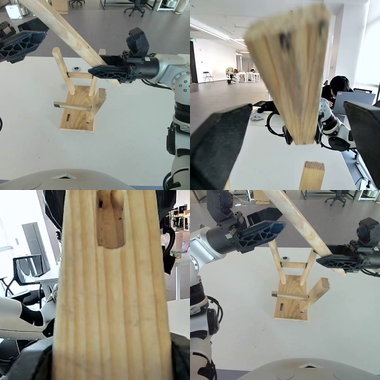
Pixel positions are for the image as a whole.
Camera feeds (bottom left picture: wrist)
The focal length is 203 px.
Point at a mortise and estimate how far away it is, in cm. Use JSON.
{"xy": [109, 215], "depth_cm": 9.4}
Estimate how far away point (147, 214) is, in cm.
8.8
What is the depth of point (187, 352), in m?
0.07
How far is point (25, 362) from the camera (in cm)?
7.1
